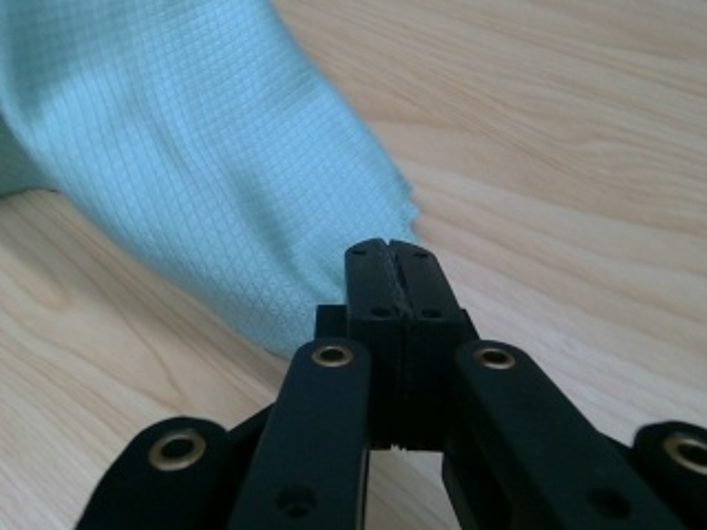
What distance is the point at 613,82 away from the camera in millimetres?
196

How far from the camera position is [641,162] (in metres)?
0.17

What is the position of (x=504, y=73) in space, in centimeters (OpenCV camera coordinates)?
(6.2, -7.9, 19.8)

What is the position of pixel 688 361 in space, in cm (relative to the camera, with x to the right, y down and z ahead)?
(9.0, 2.6, 13.0)

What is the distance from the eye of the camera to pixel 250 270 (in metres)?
0.10

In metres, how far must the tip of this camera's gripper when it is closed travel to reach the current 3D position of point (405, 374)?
0.04

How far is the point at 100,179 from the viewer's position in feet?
0.34

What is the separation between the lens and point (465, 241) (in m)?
0.15

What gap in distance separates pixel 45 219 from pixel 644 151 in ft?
0.68

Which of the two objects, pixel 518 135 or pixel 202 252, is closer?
pixel 202 252

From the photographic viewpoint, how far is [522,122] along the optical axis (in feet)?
0.60

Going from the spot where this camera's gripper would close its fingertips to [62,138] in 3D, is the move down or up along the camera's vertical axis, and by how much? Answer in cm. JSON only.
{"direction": "up", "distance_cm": 3.6}

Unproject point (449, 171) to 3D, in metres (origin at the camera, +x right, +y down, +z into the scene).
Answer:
(0.033, -0.033, 0.167)

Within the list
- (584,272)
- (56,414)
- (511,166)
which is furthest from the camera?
(511,166)

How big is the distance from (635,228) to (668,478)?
11.9 centimetres

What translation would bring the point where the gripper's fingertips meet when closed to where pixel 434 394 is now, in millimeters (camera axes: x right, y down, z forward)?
(6, 14, -35)

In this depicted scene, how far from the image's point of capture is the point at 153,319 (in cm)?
13.4

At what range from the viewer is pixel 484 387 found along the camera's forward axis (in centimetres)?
6.6

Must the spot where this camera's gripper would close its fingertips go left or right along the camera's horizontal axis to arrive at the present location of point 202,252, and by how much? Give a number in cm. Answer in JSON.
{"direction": "left", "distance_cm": 3.8}

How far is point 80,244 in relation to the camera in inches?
5.83

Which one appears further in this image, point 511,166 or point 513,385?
point 511,166

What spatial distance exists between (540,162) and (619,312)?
0.06 metres

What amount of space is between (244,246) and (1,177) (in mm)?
107

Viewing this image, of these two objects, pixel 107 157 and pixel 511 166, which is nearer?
pixel 107 157

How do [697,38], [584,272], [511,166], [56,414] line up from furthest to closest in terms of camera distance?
[697,38] > [511,166] > [584,272] > [56,414]

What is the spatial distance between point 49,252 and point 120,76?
6.5 cm

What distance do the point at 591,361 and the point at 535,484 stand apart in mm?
91
